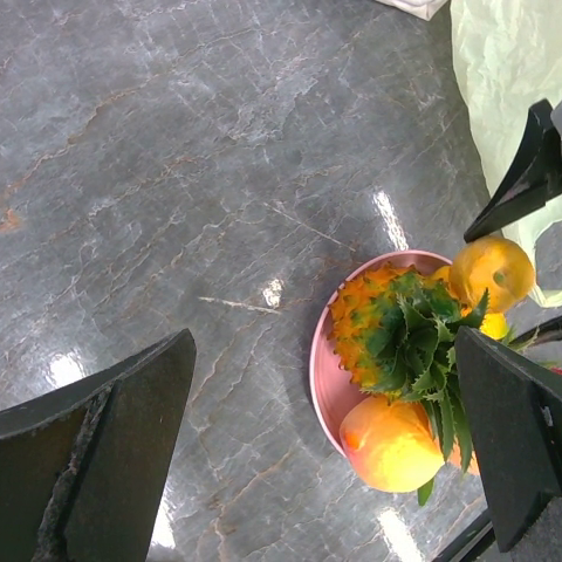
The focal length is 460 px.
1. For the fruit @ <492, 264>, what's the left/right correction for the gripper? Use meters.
0.12 m to the right
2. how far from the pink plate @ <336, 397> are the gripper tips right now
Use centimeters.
25 cm
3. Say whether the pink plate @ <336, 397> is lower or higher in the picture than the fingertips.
lower
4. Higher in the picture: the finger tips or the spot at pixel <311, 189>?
the spot at pixel <311, 189>
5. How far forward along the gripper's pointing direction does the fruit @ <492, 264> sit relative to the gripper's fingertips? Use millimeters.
141 mm
